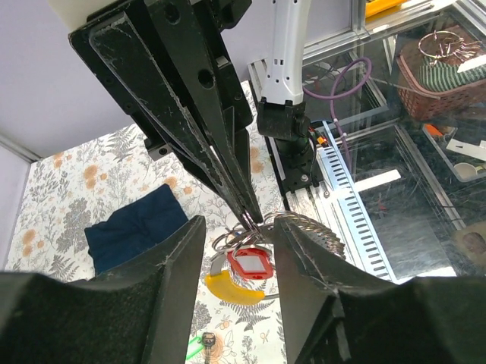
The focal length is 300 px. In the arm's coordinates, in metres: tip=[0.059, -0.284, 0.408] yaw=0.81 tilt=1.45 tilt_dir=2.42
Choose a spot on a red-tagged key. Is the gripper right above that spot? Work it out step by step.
Red-tagged key: pixel (252, 265)
Where the gripper would land: (246, 234)
Offset right in the image ≈ -0.003 m
Offset up in the image ≈ -0.010 m
Image right, in the arm's axes = (cos(yaw), sin(yaw)) = (cos(0.81), sin(0.81)) = (0.689, 0.724)
Image up, in the arm's axes = (-sin(yaw), cos(yaw)) = (-0.724, 0.689)
Move = offset right * image right + offset up * image up = -0.003 * (0.689, 0.724) + (-0.010) * (-0.724, 0.689) = (0.005, -0.009) m
Target = tip + move = (0.059, -0.284) + (0.005, -0.009) = (0.064, -0.293) m
Distance to move = sqrt(0.005^2 + (-0.009)^2) = 0.010 m
Lined up (within 0.02 m)? 0.010 < 0.02, so yes
